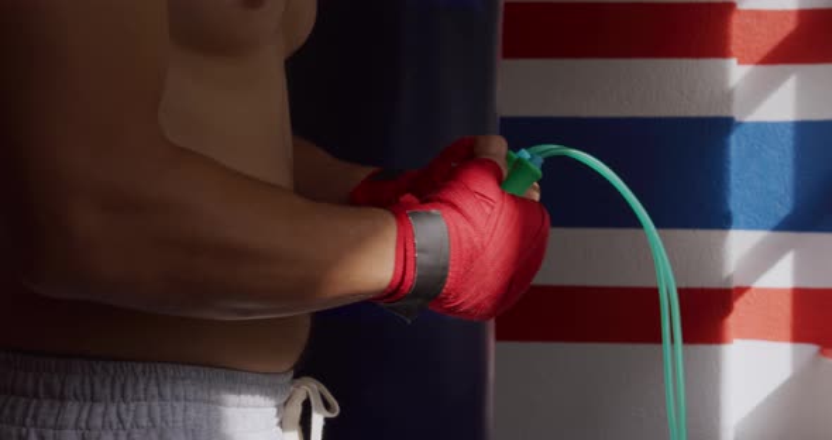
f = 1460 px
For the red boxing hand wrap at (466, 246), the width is 10.3 centimetres.
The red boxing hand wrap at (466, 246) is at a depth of 106.9 centimetres.
